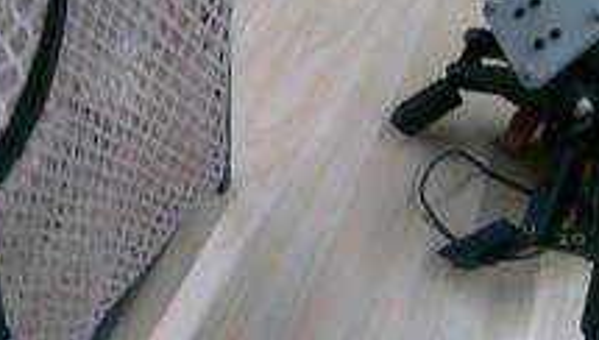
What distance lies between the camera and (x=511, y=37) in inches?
10.92

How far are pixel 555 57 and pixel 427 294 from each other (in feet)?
0.448

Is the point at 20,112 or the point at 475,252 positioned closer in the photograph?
the point at 20,112

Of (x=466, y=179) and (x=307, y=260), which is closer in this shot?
(x=307, y=260)

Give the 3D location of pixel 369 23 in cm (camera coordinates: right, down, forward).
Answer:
(5.1, -11.0, 46.6)

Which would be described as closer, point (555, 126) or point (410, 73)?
point (555, 126)

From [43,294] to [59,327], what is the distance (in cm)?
2.6

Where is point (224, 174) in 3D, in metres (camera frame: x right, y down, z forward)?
(-0.044, 0.002, 0.348)

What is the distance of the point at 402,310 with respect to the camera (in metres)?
0.322

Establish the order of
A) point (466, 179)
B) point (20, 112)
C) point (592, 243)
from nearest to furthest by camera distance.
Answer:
point (20, 112) < point (592, 243) < point (466, 179)

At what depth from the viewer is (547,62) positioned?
0.263m

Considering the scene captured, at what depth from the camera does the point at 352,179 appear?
1.223 feet

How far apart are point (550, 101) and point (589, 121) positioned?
0.019 m

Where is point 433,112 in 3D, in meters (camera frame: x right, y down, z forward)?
(0.080, -0.035, 0.380)

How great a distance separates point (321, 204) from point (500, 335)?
0.117m

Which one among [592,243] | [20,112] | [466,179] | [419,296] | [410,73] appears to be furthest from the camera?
[410,73]

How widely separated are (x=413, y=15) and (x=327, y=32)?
71 mm

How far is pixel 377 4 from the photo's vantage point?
1.576 ft

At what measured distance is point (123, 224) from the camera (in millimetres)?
263

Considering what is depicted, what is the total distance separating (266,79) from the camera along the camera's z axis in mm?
419

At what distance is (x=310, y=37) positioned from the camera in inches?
17.72

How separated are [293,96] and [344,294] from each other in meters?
0.147

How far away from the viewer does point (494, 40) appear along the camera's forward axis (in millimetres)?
365
